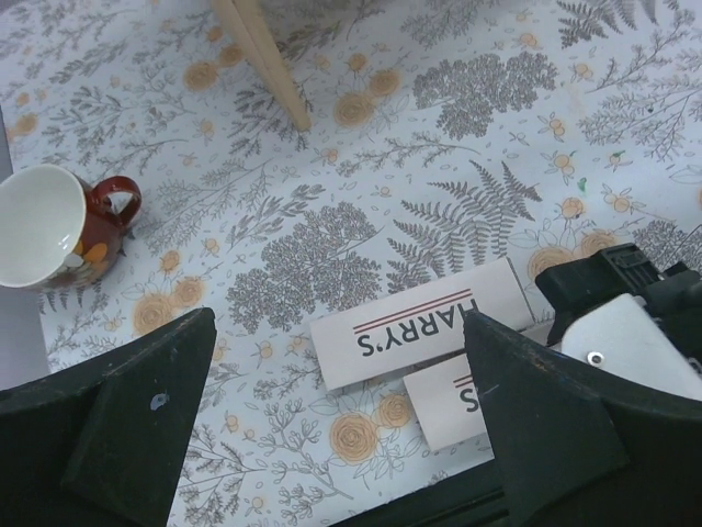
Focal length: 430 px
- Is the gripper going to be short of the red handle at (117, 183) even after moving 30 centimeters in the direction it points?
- Nope.
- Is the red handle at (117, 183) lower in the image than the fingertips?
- Nope.
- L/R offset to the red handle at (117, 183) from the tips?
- 19.5 centimeters to the left.
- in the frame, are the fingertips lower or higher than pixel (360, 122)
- Lower.
